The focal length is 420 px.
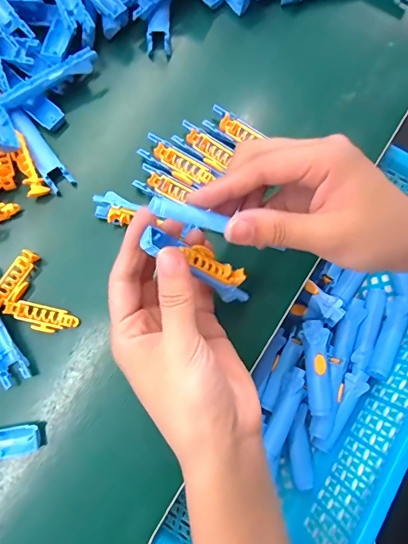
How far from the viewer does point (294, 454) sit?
0.381 metres

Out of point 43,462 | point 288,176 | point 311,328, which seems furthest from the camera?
point 311,328

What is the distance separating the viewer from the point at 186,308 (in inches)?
8.49

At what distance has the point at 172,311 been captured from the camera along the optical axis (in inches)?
8.41

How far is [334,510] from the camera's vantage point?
34.2cm

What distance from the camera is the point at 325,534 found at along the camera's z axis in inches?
13.21

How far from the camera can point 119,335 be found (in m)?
0.229

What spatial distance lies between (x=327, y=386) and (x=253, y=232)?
0.649 feet

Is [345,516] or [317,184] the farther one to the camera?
[345,516]

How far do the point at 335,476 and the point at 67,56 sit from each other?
404mm

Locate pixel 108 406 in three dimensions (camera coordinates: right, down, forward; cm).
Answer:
(-6.7, 9.4, 29.3)

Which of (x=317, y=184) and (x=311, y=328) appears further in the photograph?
(x=311, y=328)

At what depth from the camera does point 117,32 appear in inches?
13.11

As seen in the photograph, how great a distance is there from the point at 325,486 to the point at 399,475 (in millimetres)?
81

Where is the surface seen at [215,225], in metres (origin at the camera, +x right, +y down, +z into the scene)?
(0.006, -0.024, 0.219)

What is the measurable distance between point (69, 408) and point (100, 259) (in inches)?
4.37

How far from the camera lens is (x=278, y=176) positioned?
0.213 m

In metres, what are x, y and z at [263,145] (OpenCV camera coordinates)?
(0.032, -0.068, 0.226)

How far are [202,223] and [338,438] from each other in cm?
26.2

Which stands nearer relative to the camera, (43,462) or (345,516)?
(43,462)

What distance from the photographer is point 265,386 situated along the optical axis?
381 mm

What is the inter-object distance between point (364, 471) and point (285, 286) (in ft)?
0.529

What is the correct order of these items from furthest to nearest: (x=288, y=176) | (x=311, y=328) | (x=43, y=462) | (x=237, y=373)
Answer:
(x=311, y=328) → (x=43, y=462) → (x=237, y=373) → (x=288, y=176)
